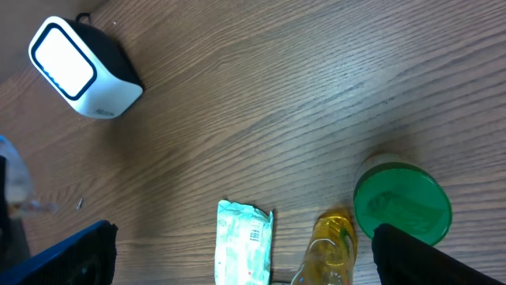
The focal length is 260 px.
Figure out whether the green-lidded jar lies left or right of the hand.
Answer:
right
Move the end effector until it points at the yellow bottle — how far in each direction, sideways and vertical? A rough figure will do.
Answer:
right 0.06m and down 0.11m
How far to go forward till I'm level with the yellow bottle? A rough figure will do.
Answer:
~0.07m
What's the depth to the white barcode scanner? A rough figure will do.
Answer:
~0.33m
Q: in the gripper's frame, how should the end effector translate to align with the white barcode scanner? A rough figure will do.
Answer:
left 0.22m and up 0.03m
